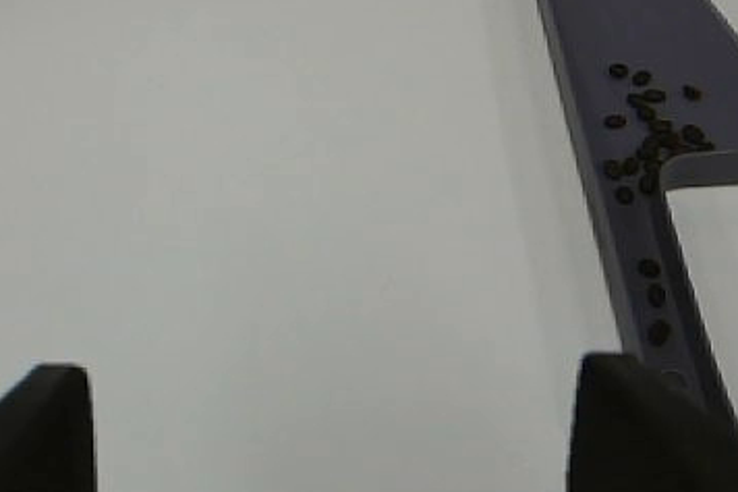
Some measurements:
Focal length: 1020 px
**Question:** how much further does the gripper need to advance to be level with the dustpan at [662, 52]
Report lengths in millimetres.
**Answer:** Close to 406 millimetres.

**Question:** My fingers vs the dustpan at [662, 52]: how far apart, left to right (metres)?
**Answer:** It's 0.178 metres to the right.

